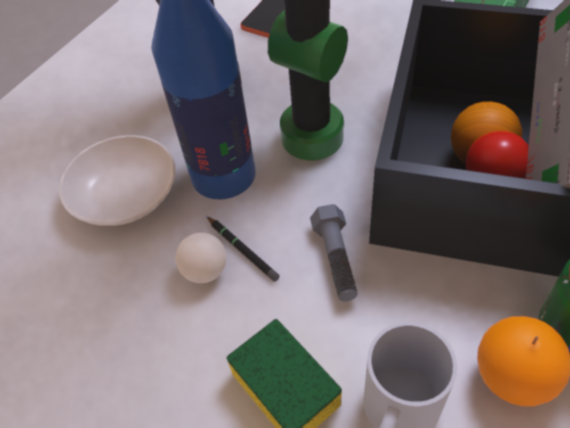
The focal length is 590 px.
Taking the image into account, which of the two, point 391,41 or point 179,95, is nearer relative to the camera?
point 179,95

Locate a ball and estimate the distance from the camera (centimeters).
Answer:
[200, 258], 56.9 centimeters

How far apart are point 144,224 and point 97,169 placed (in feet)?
0.324

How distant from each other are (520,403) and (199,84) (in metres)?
0.385

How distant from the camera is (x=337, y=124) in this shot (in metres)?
0.679

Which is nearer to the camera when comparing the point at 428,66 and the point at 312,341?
the point at 312,341

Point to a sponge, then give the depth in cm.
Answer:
(284, 379), 49.9 cm

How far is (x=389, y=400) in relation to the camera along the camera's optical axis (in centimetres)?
43.7

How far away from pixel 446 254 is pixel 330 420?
0.204 meters

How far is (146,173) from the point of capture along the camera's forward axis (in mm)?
696

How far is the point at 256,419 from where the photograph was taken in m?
0.518

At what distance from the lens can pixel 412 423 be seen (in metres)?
0.460

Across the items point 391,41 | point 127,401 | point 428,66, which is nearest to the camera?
point 127,401

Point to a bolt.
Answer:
(335, 248)

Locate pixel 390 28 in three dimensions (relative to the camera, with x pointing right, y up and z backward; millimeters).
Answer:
(148, 260, -834)

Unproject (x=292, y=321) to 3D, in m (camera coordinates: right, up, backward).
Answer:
(0.007, -0.103, -0.572)

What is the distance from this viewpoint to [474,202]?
52.7cm

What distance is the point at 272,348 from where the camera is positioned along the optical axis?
20.36 inches

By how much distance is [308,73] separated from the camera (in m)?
0.596

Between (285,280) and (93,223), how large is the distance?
210mm
